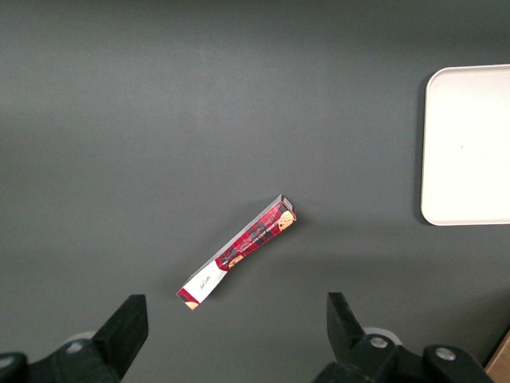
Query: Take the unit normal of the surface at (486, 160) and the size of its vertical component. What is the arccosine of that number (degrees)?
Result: 0°
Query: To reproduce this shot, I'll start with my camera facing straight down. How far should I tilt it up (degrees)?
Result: 9°
